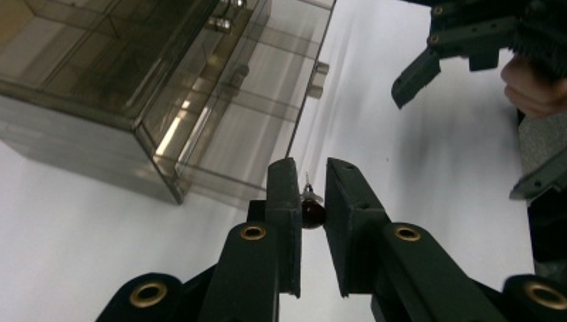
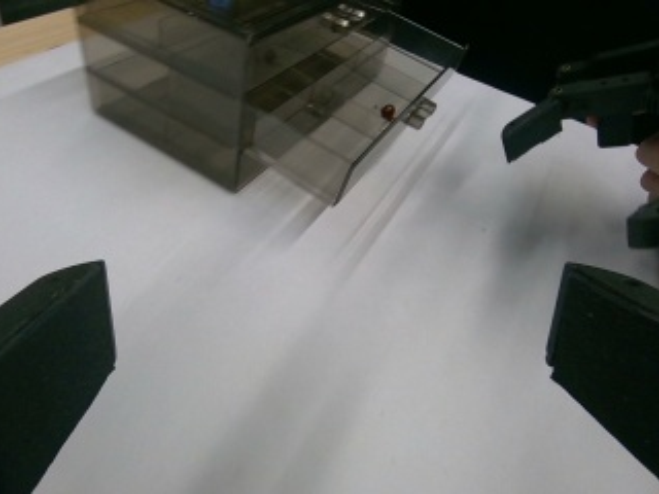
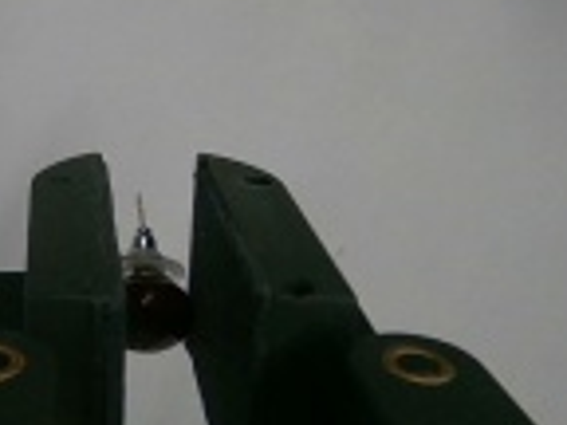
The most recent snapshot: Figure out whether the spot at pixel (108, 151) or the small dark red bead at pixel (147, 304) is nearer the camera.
the small dark red bead at pixel (147, 304)
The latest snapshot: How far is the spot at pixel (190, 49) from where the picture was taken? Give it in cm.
18.4cm
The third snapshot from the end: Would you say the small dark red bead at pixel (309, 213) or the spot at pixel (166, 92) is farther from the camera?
the spot at pixel (166, 92)
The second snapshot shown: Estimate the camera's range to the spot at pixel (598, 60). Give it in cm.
28.4cm
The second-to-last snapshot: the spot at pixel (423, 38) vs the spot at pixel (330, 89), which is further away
the spot at pixel (423, 38)
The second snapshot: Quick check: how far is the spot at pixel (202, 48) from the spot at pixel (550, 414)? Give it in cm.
26.9cm
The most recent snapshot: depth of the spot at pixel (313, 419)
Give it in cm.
8.1cm
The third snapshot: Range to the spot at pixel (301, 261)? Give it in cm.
8.4cm
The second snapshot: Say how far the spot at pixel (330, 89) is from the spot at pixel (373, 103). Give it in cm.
7.3cm
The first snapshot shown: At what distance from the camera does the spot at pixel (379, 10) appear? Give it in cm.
36.0cm
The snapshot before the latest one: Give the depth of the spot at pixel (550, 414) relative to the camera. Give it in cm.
24.6cm
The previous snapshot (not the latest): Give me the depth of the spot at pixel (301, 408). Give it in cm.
21.4cm
